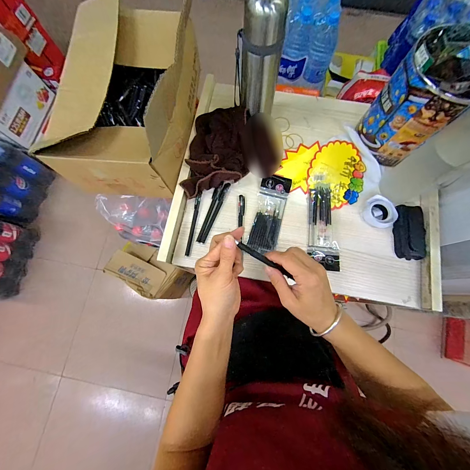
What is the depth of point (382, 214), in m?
0.46
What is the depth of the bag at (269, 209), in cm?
47.5
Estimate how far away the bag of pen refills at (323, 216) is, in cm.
46.7
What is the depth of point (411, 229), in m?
0.45
